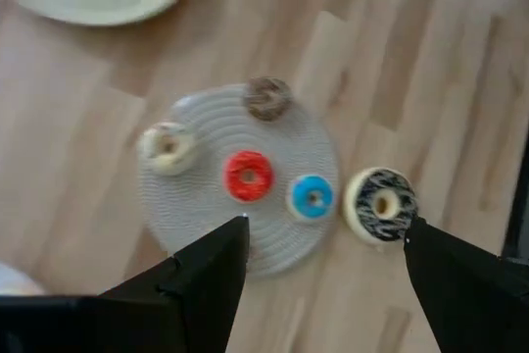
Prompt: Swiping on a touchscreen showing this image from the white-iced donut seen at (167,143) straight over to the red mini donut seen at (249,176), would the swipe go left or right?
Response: Right

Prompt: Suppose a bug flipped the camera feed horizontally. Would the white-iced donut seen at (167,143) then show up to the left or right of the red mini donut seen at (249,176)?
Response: Right

